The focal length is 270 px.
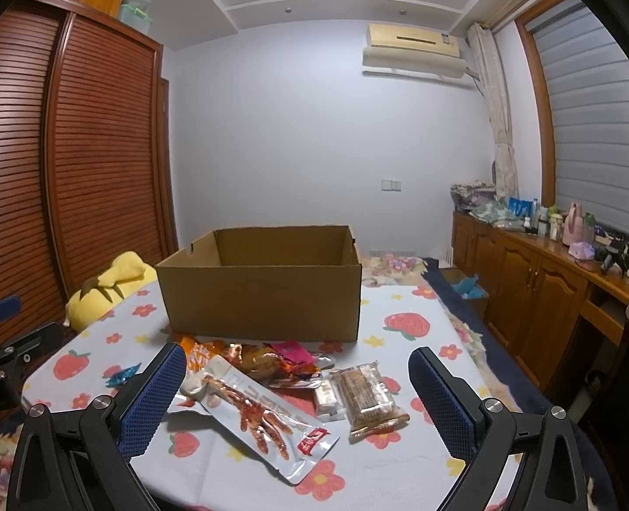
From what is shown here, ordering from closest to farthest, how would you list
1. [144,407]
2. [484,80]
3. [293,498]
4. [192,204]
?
[144,407] < [293,498] < [484,80] < [192,204]

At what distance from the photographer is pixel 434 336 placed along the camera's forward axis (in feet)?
1.225

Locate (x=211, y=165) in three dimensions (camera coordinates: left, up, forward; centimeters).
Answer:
(89.3, 80.5, 215.5)

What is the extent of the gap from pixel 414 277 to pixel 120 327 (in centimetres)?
129.9

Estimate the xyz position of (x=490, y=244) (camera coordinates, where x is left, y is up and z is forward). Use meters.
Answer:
(-1.186, 0.084, 1.526)

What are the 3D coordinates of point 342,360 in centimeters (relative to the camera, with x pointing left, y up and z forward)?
(-3.9, -14.0, 34.2)

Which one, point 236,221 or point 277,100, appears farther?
point 236,221

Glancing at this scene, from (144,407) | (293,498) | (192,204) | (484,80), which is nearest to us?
(144,407)

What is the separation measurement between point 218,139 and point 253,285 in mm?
2160

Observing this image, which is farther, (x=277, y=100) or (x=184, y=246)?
(x=184, y=246)

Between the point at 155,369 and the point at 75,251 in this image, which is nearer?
the point at 155,369

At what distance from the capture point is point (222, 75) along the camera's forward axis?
190.2cm

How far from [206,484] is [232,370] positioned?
0.142 metres

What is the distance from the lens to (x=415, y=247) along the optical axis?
2276mm

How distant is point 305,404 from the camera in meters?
0.268

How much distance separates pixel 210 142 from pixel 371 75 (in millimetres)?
1499

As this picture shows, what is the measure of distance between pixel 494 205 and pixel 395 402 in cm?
194.9

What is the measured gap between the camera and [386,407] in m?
0.233

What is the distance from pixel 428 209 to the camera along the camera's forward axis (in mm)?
2163

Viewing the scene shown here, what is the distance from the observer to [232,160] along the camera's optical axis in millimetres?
2137

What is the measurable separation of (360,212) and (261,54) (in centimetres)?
166.6

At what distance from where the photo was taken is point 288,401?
0.891 ft

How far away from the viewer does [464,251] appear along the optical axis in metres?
1.956
